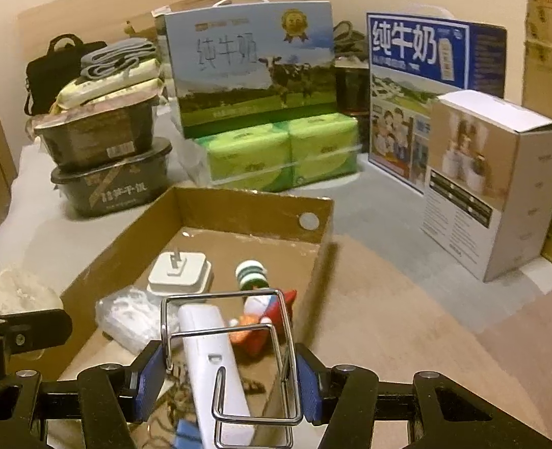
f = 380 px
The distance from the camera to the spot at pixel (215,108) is 56.5 centimeters.
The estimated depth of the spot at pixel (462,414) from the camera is 7.3 centimeters.
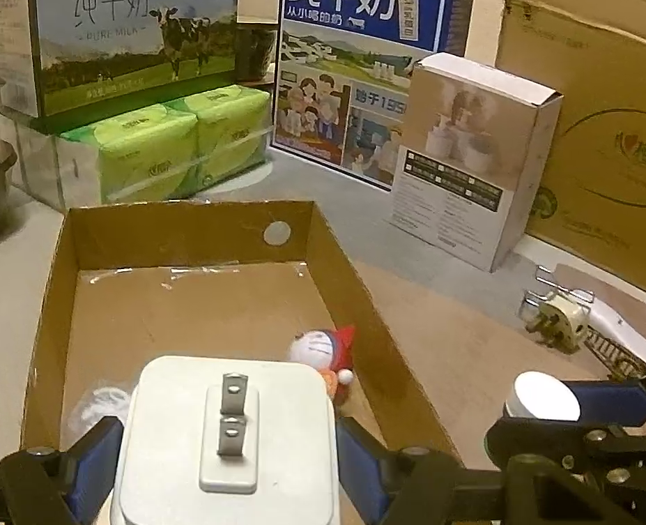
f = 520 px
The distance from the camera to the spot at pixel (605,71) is 48.4 centimeters.
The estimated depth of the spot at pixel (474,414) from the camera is 35.8 centimeters.
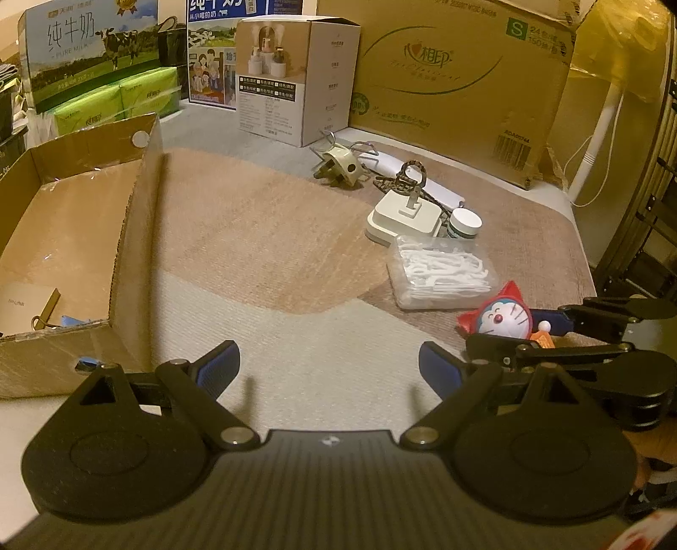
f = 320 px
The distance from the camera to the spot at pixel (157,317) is 19.9 centimeters.
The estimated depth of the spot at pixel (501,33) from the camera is 29.1 centimeters.
